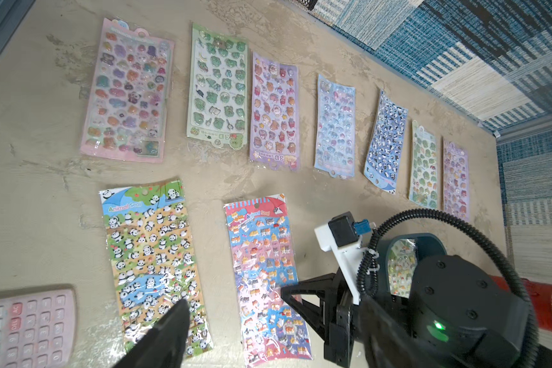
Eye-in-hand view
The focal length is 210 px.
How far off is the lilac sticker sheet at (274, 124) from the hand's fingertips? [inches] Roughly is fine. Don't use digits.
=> thirteen inches
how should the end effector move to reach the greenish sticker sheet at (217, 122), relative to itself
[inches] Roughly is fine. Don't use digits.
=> left four inches, up one inch and forward eleven inches
